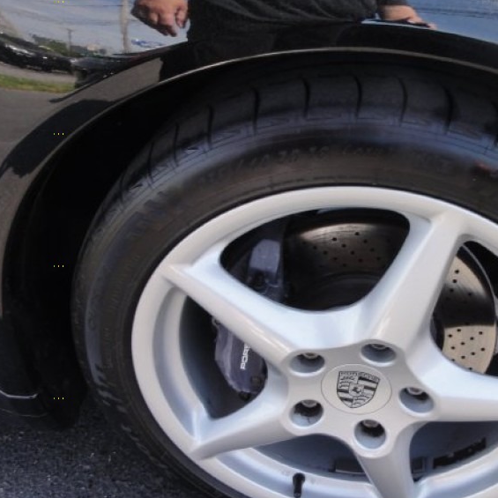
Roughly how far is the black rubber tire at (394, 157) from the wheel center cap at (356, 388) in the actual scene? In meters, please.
0.280 m or so.
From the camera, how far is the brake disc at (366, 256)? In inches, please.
The camera is 52.5 in from the brake disc at (366, 256).
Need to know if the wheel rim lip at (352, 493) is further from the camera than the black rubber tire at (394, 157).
yes
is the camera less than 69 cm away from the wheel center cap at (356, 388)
no
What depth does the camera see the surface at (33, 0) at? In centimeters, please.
113.5 cm, roughly.
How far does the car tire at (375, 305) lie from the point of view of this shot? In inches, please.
Estimated at 49.2 in.
